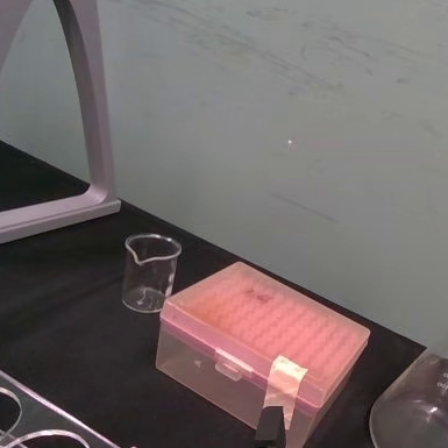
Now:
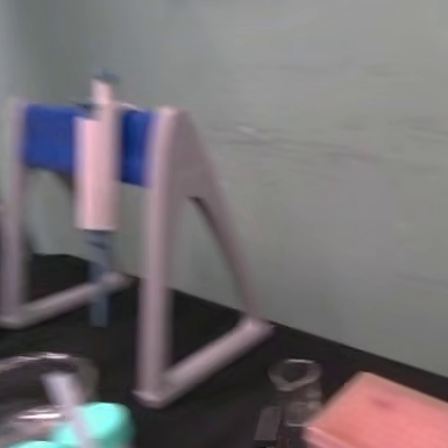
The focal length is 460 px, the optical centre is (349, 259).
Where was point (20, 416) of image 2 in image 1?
out of view
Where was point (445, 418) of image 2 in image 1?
[322, 319]
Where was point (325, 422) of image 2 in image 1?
[187, 303]
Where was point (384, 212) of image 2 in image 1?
[273, 119]
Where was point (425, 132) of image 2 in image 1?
[340, 42]
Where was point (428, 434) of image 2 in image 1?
[306, 333]
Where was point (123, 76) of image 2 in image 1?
out of view
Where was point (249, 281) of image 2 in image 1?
[106, 135]
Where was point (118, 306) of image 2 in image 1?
out of view
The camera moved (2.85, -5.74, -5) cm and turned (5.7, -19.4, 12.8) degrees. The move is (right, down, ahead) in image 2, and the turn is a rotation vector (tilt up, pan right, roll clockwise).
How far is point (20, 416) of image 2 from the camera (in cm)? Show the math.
In image 1: out of view, so can't triangulate
Depth by eye ~ 31.6 cm
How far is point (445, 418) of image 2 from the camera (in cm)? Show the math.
In image 1: (322, 319)
Lens distortion: small
Without the rotation = (322, 319) rotated by (-5.7, 19.4, -12.8) degrees = (502, 357)
Disparity in y = 357 - 418 = -61 px
Pixels from centre = 357 - 259 = 98 px
Depth = (focal length * move down - pixels from centre * move ahead) / disparity = (460 * (-5.74) - 98 * (-5)) / (-61) = (-2640.4 - (-490)) / (-61) = -2150.4 / (-61) = 35.3 cm
